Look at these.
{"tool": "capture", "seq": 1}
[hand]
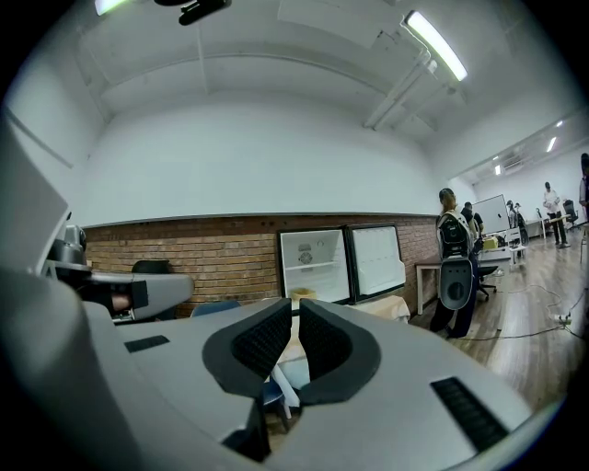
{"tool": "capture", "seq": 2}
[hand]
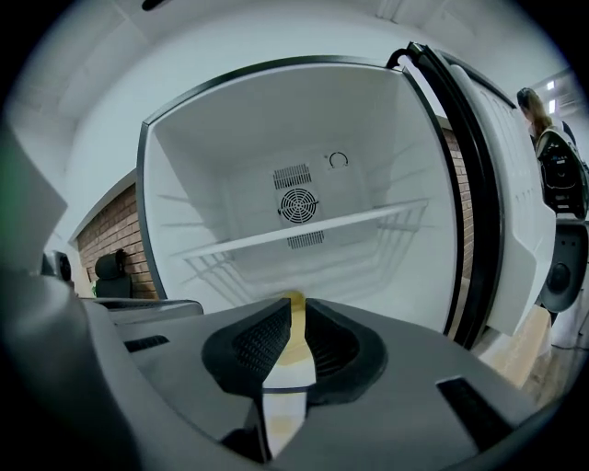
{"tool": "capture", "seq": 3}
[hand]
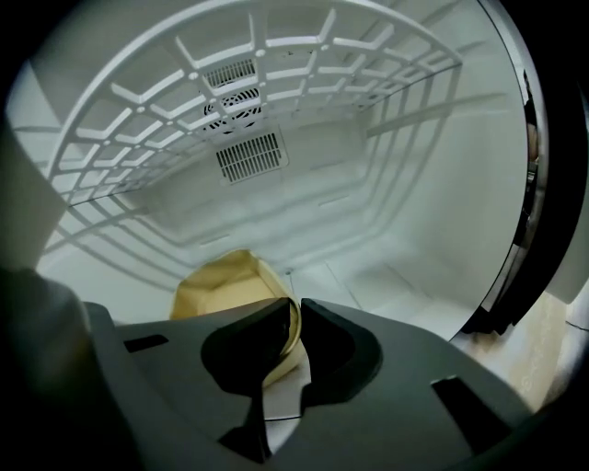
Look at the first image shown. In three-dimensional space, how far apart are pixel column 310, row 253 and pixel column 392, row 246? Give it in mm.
583
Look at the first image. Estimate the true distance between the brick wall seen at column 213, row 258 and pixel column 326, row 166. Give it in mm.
1349
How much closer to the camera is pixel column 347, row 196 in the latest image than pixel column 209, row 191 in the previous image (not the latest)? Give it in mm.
41
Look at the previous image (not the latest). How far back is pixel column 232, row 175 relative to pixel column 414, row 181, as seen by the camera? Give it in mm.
158
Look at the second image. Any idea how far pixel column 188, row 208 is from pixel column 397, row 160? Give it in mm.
360
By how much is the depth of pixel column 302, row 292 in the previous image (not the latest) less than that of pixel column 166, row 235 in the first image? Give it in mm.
602
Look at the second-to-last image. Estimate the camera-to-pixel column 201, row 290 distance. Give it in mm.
188
